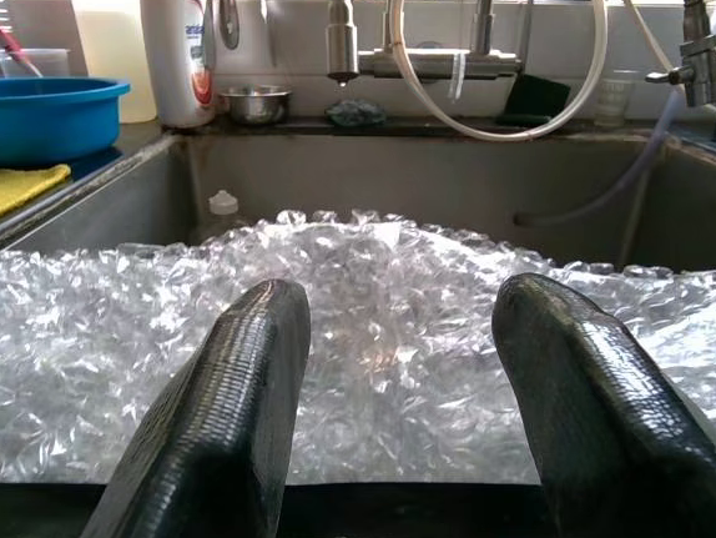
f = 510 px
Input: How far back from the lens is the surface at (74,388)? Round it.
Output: 0.13 m
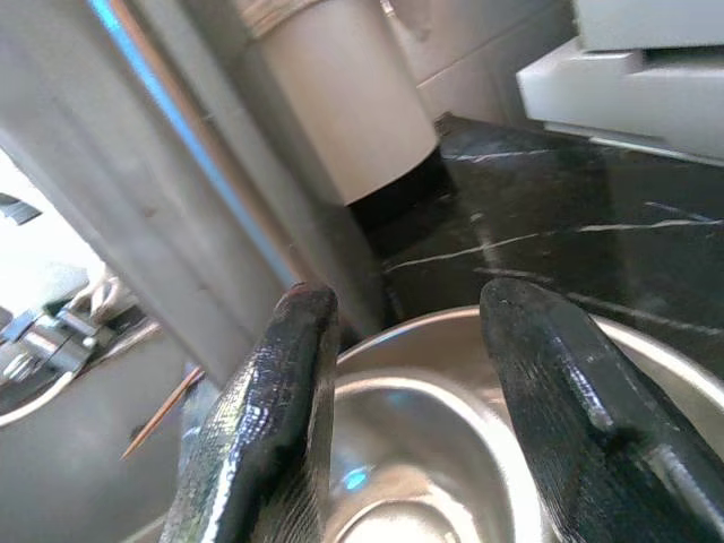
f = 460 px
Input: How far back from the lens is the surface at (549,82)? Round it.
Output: 0.42 m
